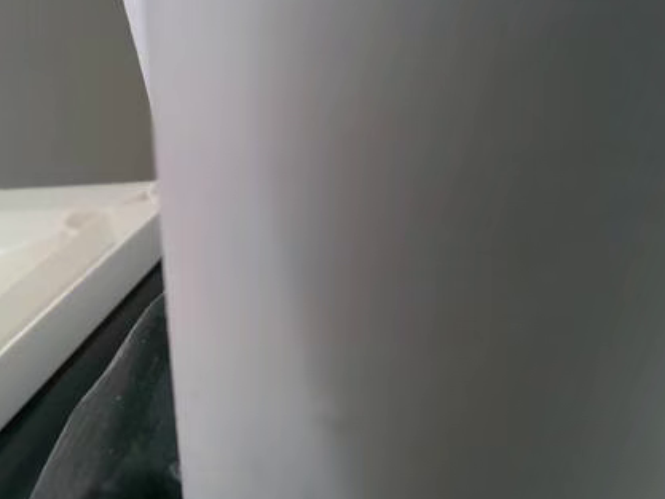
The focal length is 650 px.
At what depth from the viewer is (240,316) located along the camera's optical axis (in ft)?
0.18

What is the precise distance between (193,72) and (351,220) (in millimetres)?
17

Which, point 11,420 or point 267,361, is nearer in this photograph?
point 267,361

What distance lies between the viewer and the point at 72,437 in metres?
0.06

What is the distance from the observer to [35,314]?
37.9 cm

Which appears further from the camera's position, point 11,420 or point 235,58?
point 11,420

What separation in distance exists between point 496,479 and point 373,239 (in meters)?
0.03

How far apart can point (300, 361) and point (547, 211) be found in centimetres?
2.3

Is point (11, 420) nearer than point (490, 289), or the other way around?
point (490, 289)

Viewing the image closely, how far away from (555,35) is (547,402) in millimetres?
29

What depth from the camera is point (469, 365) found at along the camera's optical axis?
2.09 inches

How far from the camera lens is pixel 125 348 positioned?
0.236 ft

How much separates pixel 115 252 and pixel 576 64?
0.41m

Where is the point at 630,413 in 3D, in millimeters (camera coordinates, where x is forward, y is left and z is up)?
(56, -25, -14)

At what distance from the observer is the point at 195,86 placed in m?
0.05

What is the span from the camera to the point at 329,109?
0.05m

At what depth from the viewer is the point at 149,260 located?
0.45 meters

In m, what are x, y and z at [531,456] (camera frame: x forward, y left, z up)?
(0.057, -0.017, -0.018)

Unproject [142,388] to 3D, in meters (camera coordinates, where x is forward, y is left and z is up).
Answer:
(0.065, 0.019, -0.014)

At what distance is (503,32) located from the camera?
0.140ft
